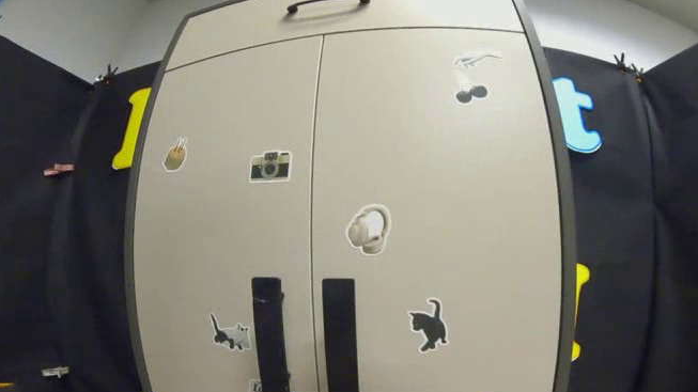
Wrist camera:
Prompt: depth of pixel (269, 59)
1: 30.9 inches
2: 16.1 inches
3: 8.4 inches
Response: 2

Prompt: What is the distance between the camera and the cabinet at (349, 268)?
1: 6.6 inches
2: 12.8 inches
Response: 2

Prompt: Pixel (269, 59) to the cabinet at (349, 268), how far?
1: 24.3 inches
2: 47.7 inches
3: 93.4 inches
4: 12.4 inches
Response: 4

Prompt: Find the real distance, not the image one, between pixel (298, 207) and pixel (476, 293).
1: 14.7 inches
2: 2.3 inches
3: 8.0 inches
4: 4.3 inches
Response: 3

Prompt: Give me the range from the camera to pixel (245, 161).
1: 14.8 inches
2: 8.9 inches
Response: 1

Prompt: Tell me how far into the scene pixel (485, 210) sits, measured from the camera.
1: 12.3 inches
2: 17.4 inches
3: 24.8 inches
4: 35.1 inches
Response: 1

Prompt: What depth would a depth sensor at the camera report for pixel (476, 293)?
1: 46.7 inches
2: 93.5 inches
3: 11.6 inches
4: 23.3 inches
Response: 3

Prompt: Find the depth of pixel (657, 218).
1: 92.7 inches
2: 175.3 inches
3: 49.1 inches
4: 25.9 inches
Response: 4

